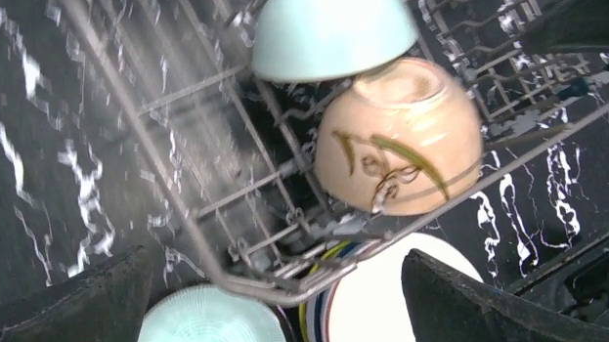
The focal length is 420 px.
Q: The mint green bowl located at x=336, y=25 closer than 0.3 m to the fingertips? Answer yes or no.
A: yes
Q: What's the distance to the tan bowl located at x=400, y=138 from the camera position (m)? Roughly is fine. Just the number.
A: 0.25
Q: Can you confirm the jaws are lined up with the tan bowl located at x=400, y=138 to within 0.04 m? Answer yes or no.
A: no
